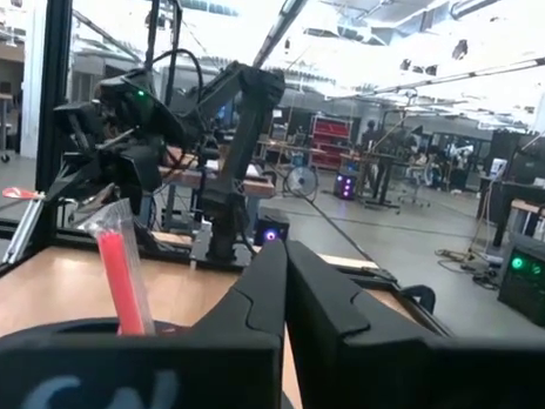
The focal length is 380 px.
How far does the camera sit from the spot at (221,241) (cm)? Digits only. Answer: 81.5
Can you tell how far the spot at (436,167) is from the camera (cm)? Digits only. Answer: 545.1
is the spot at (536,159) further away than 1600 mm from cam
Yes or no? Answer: yes
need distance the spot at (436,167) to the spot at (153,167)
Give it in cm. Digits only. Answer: 552.0
